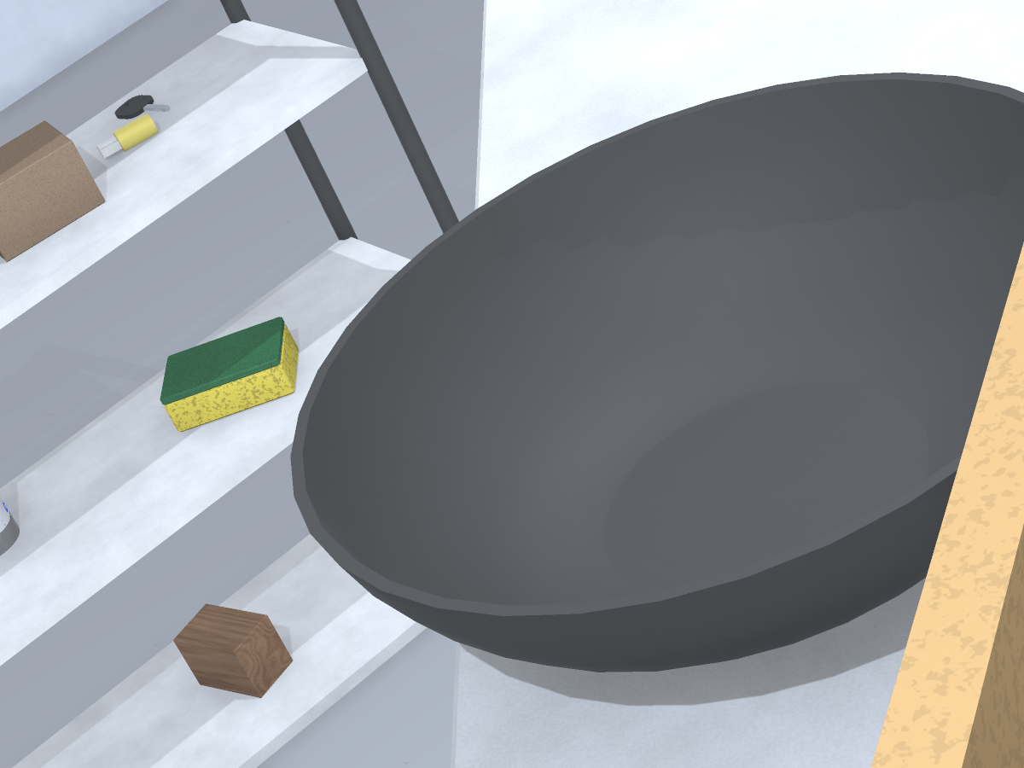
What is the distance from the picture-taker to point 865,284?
598mm

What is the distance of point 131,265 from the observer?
2.62 m

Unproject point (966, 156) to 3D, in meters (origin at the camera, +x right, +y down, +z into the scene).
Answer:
(0.109, -0.055, 0.579)

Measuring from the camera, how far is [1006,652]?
32.2cm

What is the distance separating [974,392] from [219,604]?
1513 mm

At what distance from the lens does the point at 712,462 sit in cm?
58.0

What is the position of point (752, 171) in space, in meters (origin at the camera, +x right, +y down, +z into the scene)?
(0.061, -0.054, 0.615)

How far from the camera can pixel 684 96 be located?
748 millimetres

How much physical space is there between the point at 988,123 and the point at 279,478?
5.295ft

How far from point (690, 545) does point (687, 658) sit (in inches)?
3.03

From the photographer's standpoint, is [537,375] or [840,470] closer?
[840,470]

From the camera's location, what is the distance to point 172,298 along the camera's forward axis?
2514 mm

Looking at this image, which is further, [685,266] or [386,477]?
[685,266]

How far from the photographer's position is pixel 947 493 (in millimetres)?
459

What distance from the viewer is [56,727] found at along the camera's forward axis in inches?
77.32

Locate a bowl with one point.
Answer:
(680, 379)

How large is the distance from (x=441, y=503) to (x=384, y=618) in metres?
1.33
